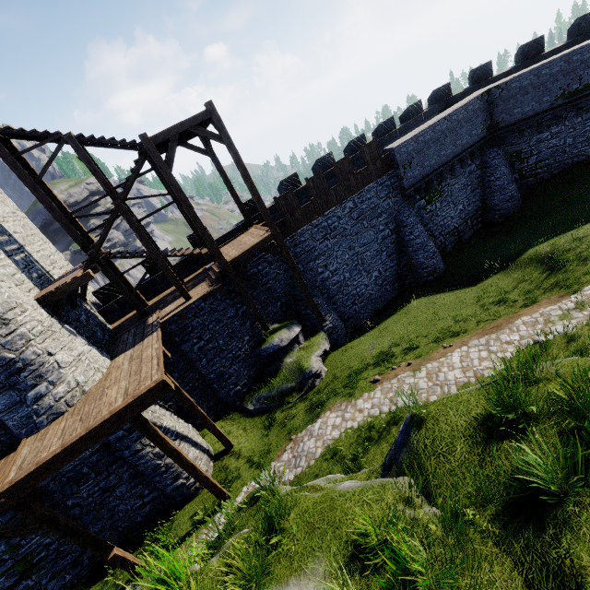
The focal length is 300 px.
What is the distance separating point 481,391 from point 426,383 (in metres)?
5.88

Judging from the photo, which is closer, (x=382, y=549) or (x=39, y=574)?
(x=382, y=549)

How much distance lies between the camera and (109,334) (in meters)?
15.1

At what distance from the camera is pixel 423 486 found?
480 centimetres

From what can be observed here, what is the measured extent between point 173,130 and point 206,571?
44.4ft

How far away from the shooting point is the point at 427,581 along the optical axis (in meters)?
3.42

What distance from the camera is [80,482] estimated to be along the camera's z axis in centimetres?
1094

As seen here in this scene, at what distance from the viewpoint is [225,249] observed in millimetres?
16562

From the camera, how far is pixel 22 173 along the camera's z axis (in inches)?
463

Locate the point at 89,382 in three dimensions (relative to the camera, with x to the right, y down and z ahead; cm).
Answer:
(-749, 318, 1077)

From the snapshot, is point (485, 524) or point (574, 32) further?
point (574, 32)

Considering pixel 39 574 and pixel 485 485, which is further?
pixel 39 574

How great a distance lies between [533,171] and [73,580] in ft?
111

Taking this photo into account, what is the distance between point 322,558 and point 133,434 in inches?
367

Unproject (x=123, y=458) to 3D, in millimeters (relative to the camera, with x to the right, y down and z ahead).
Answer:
(-6598, 6279, 11320)

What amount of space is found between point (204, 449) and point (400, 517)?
35.1ft

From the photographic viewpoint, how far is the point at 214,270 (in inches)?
608

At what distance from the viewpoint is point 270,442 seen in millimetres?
13391

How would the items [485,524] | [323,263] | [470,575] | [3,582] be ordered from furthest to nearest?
1. [323,263]
2. [3,582]
3. [485,524]
4. [470,575]

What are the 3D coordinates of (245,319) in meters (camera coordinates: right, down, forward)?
(-2.60, 1.29, 15.54)

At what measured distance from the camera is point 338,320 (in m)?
18.2

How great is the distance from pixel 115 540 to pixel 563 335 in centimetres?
1872

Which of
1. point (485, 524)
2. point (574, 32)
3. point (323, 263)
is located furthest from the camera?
point (574, 32)
